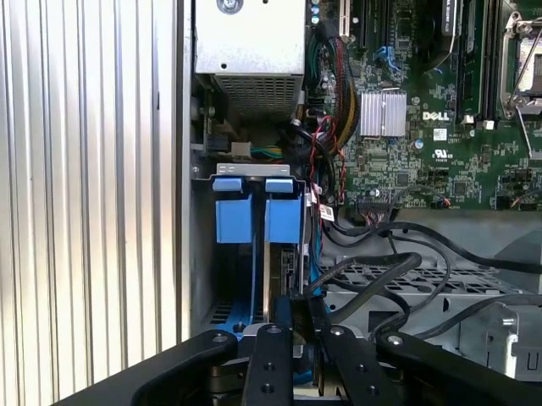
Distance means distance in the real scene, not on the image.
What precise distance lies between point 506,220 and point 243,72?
32.2 cm

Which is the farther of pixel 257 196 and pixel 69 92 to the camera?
pixel 69 92

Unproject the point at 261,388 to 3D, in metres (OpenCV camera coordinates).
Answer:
(-0.002, 0.043, 0.079)

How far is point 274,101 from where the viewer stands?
0.816ft

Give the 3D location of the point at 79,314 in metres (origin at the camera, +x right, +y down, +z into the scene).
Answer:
(-0.207, 0.116, 0.360)

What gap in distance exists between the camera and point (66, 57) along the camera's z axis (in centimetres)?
34.9

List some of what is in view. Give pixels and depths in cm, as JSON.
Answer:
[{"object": "flat silver-grey disk", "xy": [281, 269], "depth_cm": 21.1}, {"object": "green motherboard", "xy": [423, 127], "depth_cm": 33.3}]

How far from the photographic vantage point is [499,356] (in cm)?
21.1

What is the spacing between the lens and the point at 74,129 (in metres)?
0.352

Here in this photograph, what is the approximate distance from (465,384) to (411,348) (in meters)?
0.018

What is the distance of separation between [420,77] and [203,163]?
0.803ft

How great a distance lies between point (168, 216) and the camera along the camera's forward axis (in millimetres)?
357

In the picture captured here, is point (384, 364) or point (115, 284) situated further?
point (115, 284)

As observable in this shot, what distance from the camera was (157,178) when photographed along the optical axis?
35.6 cm

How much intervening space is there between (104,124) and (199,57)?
213 millimetres

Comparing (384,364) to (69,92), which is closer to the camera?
(384,364)

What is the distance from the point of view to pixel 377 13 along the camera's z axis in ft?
1.066

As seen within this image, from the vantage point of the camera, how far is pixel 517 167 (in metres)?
0.336
